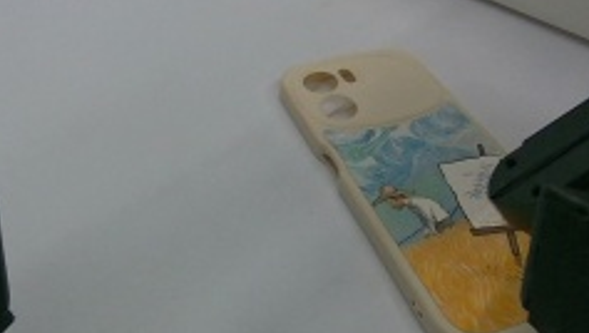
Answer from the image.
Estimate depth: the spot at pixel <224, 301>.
20.7 cm
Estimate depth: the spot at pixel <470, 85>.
31.9 cm
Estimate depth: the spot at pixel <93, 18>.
33.0 cm
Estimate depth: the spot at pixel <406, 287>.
21.6 cm
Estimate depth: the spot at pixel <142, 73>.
29.7 cm
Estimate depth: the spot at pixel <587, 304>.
8.3 cm
